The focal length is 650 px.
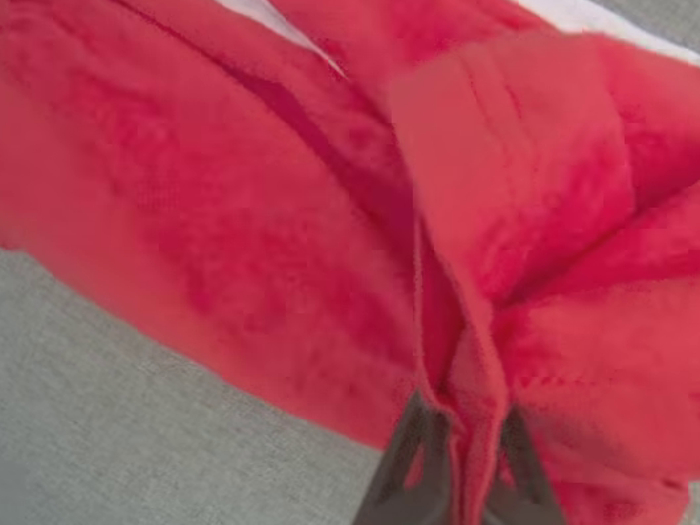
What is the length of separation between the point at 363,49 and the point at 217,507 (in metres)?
0.137

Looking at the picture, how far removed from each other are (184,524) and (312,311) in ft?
0.279

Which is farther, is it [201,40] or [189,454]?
[189,454]

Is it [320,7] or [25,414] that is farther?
[25,414]

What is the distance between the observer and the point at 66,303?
7.85 inches

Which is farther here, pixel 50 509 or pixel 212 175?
pixel 50 509

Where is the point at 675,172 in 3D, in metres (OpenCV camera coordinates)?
(0.074, -0.021, 0.144)

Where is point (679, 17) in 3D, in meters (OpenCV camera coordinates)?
(0.086, -0.064, 0.167)

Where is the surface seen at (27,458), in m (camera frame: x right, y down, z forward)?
(-0.101, 0.062, 0.212)

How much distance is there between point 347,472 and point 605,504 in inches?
3.02

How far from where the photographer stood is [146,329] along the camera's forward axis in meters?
0.182

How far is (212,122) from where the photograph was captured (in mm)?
174

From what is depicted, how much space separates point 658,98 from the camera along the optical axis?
144 mm

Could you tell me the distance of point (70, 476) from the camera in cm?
20.9

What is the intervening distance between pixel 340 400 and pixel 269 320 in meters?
0.028

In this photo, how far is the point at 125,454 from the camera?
0.203 m

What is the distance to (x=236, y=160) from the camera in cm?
17.3

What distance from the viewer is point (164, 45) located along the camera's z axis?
176 millimetres

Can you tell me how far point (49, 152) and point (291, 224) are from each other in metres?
0.063

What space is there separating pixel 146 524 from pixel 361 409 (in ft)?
0.282

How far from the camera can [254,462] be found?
0.192 m
